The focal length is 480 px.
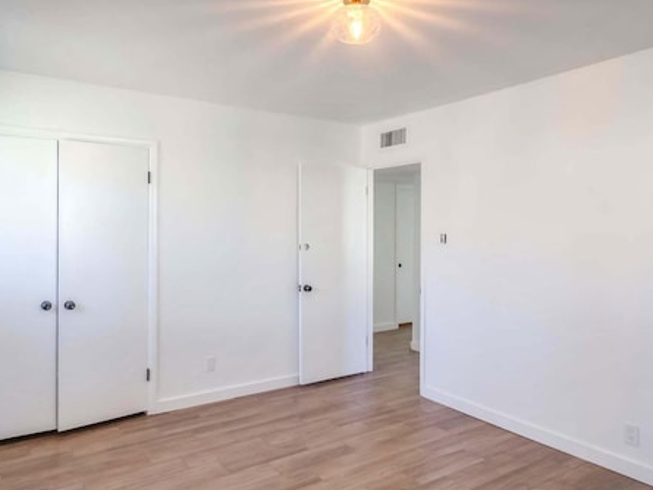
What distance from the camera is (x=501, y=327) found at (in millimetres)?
3696

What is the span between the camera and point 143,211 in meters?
3.76

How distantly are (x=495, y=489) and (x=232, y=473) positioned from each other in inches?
61.0

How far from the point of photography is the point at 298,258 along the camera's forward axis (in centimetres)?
458

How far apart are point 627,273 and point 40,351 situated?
3931 millimetres

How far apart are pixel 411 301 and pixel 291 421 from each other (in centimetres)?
401

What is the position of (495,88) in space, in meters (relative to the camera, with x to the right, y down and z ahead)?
(1.28, -1.19, 3.61)

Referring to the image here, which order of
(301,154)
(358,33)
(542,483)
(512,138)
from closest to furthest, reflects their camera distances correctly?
1. (358,33)
2. (542,483)
3. (512,138)
4. (301,154)

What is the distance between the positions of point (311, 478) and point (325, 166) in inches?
110

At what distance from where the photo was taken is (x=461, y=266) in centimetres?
399

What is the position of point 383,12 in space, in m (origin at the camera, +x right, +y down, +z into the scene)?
(0.28, -1.14, 2.31)

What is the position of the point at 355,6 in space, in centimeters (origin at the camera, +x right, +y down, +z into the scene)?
(13, -109, 214)

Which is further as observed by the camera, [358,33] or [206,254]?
[206,254]

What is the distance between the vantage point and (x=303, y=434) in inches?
138

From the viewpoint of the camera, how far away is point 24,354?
3.33 meters

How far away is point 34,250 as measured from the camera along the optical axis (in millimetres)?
3336

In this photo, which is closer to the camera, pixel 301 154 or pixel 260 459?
pixel 260 459

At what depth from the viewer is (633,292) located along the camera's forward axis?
293cm

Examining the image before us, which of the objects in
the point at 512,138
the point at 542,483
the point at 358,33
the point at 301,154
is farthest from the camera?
the point at 301,154

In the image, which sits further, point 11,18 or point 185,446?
point 185,446

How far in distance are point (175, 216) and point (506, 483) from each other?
3.01 meters

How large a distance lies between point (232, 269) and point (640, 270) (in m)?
3.02

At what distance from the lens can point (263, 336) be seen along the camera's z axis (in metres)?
4.41
